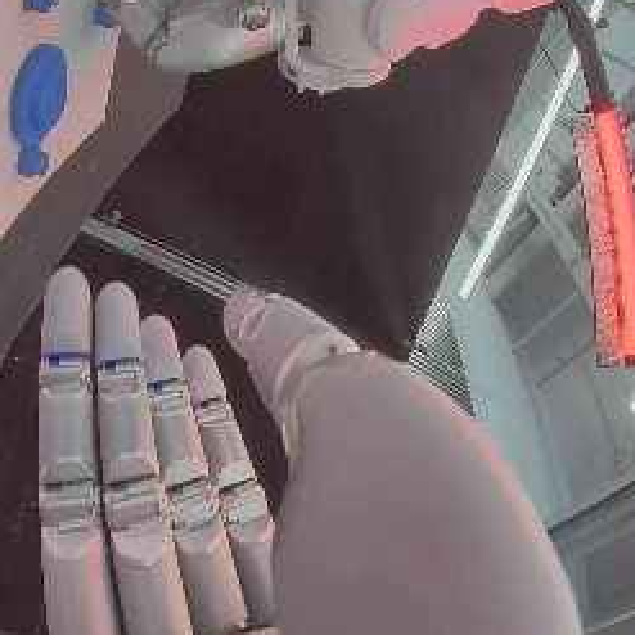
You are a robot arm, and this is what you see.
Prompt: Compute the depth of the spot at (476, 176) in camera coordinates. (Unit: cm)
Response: It's 115.9cm away.

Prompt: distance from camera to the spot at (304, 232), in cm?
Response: 115.0cm from the camera.

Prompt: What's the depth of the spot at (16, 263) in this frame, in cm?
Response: It's roughly 25.1cm from the lens.

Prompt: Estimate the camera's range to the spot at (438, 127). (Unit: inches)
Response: The depth is 41.8in.

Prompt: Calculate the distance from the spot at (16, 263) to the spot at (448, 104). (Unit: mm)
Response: Estimated: 1157mm.

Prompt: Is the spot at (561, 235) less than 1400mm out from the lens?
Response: No

